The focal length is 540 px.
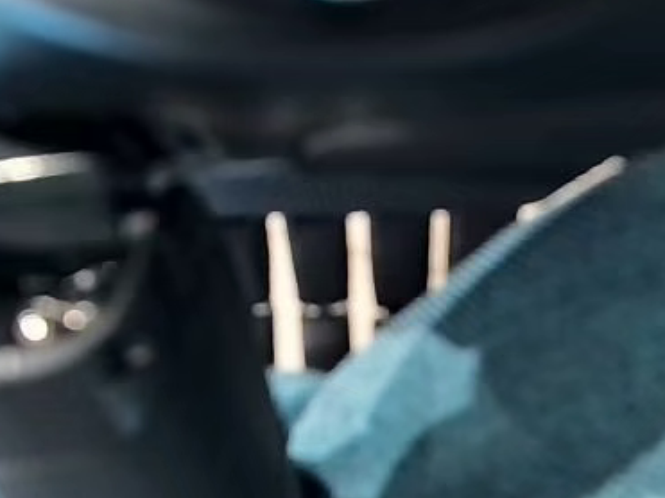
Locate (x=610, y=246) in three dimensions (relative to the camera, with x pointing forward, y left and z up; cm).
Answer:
(10.5, -5.6, 0.1)

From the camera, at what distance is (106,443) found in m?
0.064

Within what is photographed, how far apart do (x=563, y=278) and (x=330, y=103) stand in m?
0.070

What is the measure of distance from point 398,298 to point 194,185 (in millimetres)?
77

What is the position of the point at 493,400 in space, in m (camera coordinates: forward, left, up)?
(0.105, -0.033, -0.031)

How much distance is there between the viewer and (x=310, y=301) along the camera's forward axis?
0.485 ft

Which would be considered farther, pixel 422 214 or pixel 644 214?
pixel 644 214

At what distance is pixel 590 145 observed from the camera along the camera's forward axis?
62 millimetres

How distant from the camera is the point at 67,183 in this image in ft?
0.216

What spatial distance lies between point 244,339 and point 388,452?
0.050 meters

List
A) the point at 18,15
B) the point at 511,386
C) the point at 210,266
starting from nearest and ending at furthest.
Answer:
the point at 18,15, the point at 210,266, the point at 511,386

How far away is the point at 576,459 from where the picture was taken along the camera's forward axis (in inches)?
3.72

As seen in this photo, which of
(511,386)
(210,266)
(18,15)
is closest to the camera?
(18,15)

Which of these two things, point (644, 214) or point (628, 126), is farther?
point (644, 214)

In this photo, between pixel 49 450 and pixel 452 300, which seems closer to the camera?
pixel 49 450

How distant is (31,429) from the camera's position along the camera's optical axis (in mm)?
63

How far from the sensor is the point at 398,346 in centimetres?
11.5

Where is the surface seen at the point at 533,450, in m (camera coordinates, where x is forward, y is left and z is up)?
(0.098, -0.039, -0.039)

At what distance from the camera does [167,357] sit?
0.065 meters

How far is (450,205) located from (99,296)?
0.152 ft

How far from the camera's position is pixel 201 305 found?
0.069 metres

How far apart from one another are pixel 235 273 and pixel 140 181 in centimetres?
1.7

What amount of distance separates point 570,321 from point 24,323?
3.61 inches
